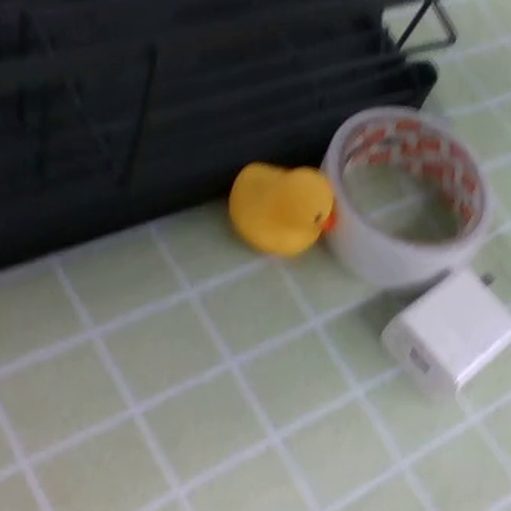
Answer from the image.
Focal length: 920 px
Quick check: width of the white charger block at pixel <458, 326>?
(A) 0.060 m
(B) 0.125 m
A

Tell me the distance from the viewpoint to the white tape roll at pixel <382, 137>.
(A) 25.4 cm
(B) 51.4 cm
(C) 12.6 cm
B

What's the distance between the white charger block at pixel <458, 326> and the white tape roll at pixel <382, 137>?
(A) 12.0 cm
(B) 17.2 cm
A

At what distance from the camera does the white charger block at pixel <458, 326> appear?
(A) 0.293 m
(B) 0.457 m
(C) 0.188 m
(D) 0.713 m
B

